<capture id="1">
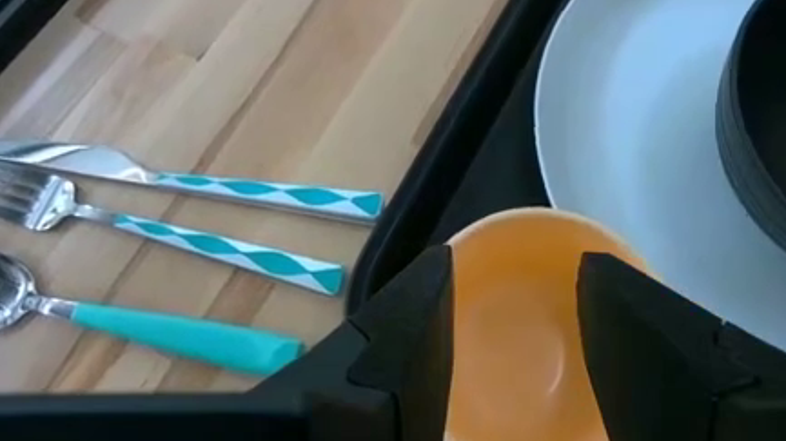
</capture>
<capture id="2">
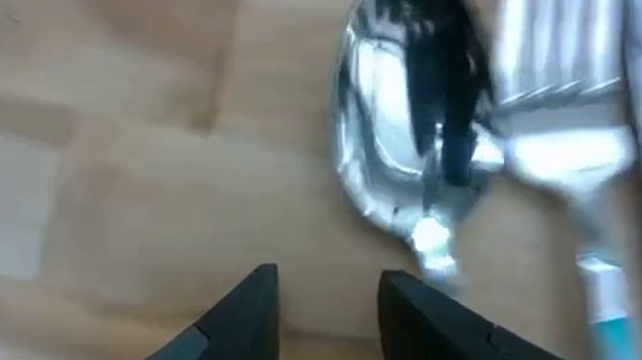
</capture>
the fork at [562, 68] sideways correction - 5.5 centimetres right
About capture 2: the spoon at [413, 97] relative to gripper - 1.8 centimetres right; 4.2 centimetres up; 1.0 centimetres forward
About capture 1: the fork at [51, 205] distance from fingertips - 28.8 centimetres
